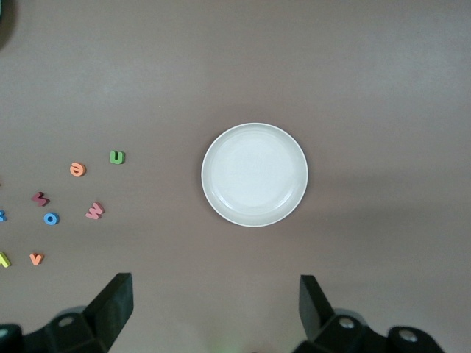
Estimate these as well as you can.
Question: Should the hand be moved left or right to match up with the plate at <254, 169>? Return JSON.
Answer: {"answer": "right"}

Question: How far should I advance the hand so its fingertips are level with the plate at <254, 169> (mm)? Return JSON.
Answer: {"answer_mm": 388}

